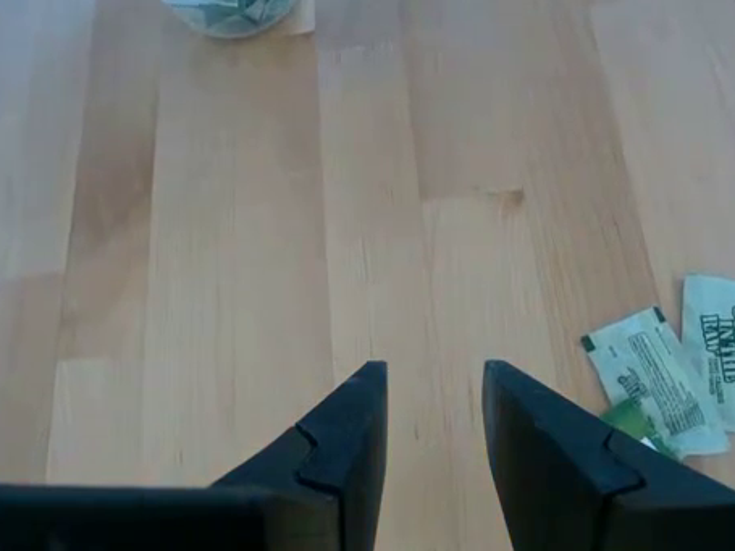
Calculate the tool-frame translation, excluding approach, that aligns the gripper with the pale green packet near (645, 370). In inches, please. right: 3.8 inches / down: 1.7 inches
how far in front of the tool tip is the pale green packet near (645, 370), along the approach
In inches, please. 3.4 inches
